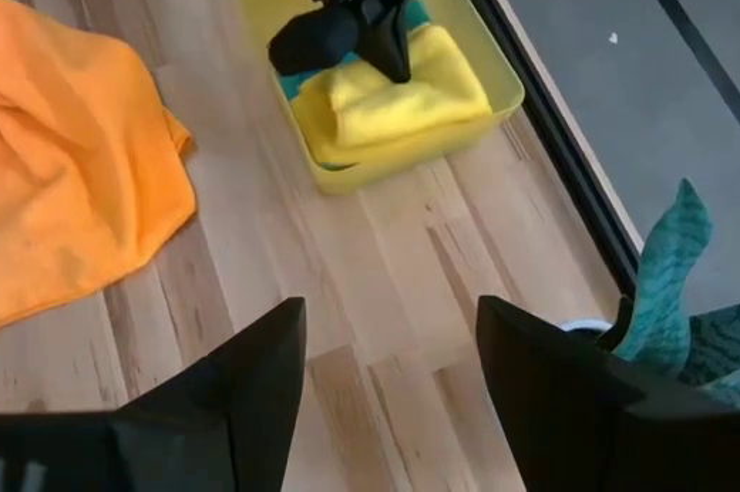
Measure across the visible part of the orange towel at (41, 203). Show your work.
Real size ≈ 22.9 cm
Edges: (41, 14), (41, 309)
Size in pixels = 309 − 14 = 295 px
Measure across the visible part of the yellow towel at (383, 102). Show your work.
Real size ≈ 15.0 cm
Edges: (304, 137), (470, 65)
Size in pixels = √((470 − 304)² + (137 − 65)²) = 181 px
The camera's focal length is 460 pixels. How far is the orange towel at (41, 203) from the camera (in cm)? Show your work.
Depth = focal length × real size ÷ size in pixels = 460 × 22.9 ÷ 295 = 35.7 cm
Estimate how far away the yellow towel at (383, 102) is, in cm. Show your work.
Depth = focal length × real size ÷ size in pixels = 460 × 15.0 ÷ 181 = 38.1 cm
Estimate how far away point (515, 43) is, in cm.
46.1
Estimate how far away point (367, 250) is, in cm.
39.2
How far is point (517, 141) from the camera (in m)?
0.44
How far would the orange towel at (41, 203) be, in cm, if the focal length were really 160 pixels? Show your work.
Depth = focal length × real size ÷ size in pixels = 160 × 22.9 ÷ 295 = 12.4 cm
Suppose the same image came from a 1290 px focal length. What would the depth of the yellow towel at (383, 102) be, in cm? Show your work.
Depth = focal length × real size ÷ size in pixels = 1290 × 15.0 ÷ 181 = 106.9 cm
